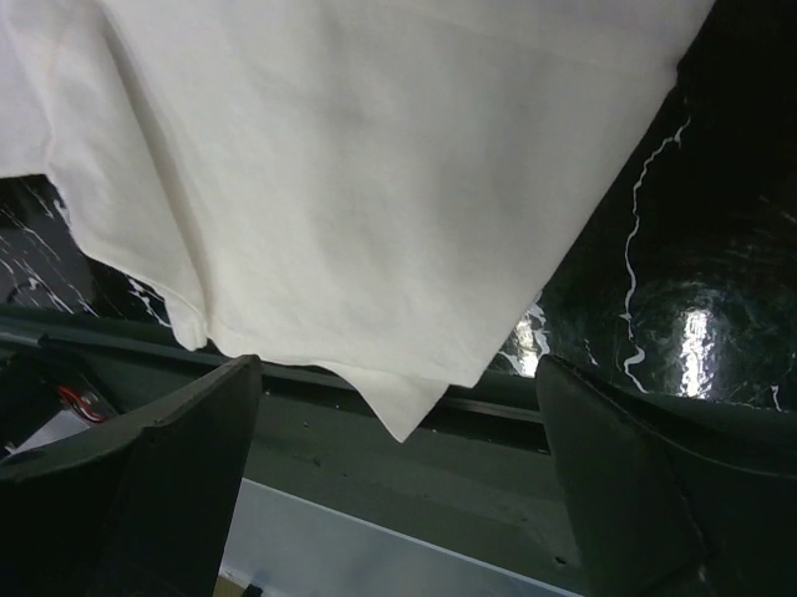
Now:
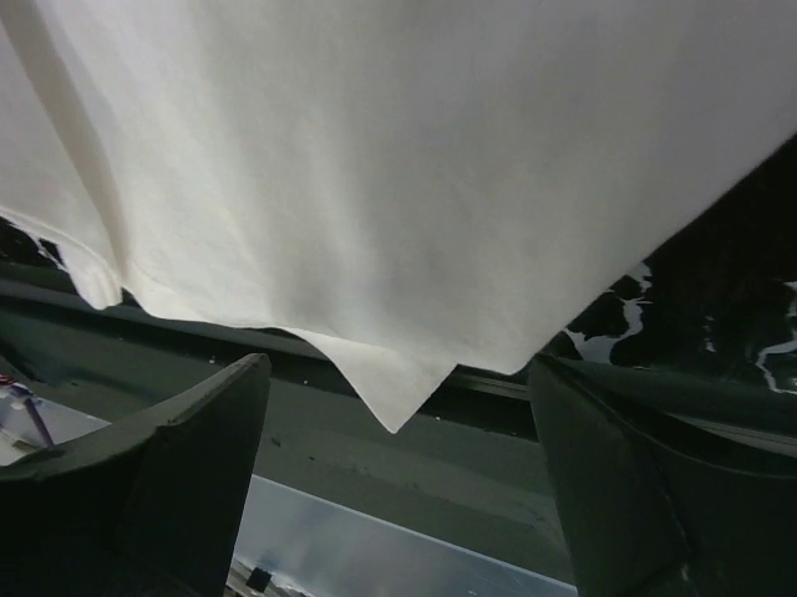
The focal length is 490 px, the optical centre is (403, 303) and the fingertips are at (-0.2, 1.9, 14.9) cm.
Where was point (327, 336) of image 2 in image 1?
[350, 367]
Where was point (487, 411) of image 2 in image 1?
[471, 423]
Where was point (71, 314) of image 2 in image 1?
[165, 360]
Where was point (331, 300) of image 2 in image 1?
[351, 334]
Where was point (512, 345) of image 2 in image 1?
[468, 365]
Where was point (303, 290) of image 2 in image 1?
[333, 331]
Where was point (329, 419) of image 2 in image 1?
[356, 438]
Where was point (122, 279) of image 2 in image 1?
[208, 329]
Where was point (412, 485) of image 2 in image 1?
[423, 495]
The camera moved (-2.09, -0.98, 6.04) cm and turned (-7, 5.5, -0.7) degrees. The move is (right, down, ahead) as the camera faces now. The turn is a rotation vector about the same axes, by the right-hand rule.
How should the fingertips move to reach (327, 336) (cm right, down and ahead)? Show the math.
In image 1: (350, 367)
Lens distortion: small
Corrected for the turn = (350, 367) rotated by (7, -5.5, 0.7) degrees = (302, 306)
Disparity in y = 306 - 336 = -30 px
Pixels from centre = 306 - 303 = 3 px
Depth = (focal length · move down - pixels from centre · move ahead) / disparity = (490 · (-0.98) - 3 · 6.04) / (-30) = (-480.2 - 18.12) / (-30) = -498.32 / (-30) = 16.6 cm
Right of the camera = (x - centre x) · depth / focal length = (327 - 403) · 16.6 / 490 = -2.6 cm
Down from the camera = (y - centre y) · depth / focal length = (336 - 303) · 16.6 / 490 = 1.1 cm
From the fingertips = (right, down, depth) - fingertips = (-2.6, 1.1, 16.6) - (-0.2, 1.9, 14.9) = (-2.4, -0.8, 1.7) cm
Would the fingertips close on that exact spot? no
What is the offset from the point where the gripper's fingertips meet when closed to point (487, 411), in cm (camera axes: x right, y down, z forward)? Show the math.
In image 1: (471, 423)
Lens distortion: small
Corrected for the turn = (471, 423) rotated by (7, -5.5, 0.7) degrees = (421, 361)
Disparity in x = 421 - 487 = -66 px
Pixels from centre = 421 - 403 = 18 px
Depth = (focal length · move right - pixels from centre · move ahead) / disparity = (490 · (-2.09) - 18 · 6.04) / (-66) = (-1024.1 - 108.72) / (-66) = -1132.82 / (-66) = 17.2 cm
Right of the camera = (x - centre x) · depth / focal length = (487 - 403) · 17.2 / 490 = 2.9 cm
Down from the camera = (y - centre y) · depth / focal length = (411 - 303) · 17.2 / 490 = 3.8 cm
From the fingertips = (right, down, depth) - fingertips = (2.9, 3.8, 17.2) - (-0.2, 1.9, 14.9) = (3.1, 1.9, 2.3) cm
Would the fingertips close on that exact spot? no
